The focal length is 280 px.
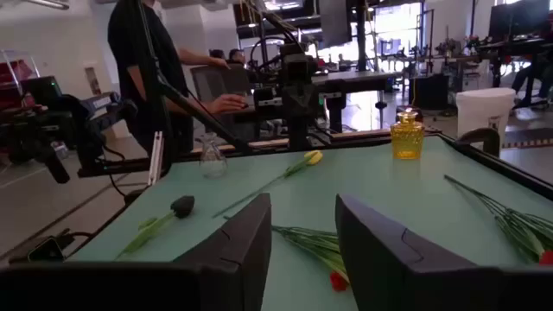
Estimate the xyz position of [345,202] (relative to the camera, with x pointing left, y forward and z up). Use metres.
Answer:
(-0.023, 0.096, -0.016)

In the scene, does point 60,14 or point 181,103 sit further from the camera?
point 60,14

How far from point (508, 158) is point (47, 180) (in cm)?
527.2

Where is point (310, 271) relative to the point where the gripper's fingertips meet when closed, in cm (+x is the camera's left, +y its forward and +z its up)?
(-2.7, 22.4, -11.8)

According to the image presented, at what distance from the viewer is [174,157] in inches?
30.88

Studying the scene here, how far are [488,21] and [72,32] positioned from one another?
22.375 feet

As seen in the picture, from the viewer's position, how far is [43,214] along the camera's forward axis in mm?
2634

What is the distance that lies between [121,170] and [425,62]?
5097 millimetres

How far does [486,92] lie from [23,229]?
173.43 inches

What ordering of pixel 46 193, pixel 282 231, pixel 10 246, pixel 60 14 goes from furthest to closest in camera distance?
1. pixel 60 14
2. pixel 46 193
3. pixel 10 246
4. pixel 282 231

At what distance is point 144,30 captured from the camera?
0.678 meters

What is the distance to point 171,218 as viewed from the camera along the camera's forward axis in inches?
19.60

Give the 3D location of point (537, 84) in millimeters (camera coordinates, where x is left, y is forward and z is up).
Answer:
(-3806, 4095, 1063)

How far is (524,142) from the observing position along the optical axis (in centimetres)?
293.1

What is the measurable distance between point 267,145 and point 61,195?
325.3 cm

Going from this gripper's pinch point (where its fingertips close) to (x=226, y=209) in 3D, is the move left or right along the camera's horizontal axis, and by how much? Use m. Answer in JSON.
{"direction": "left", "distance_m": 0.105}

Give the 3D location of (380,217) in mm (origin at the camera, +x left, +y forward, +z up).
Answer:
(-30, 84, -18)

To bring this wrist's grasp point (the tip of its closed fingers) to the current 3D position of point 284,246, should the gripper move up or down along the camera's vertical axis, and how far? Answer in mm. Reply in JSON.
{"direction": "down", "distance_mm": 105}

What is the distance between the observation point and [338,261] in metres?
0.322

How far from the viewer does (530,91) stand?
4.063 meters

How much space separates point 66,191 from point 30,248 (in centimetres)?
346.4

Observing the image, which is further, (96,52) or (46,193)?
(96,52)

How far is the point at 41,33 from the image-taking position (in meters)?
4.564

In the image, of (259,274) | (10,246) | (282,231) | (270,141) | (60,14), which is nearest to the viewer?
(259,274)

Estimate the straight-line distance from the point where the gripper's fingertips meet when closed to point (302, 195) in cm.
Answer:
41.8

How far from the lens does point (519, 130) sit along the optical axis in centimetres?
327.5

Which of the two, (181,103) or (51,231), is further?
(51,231)
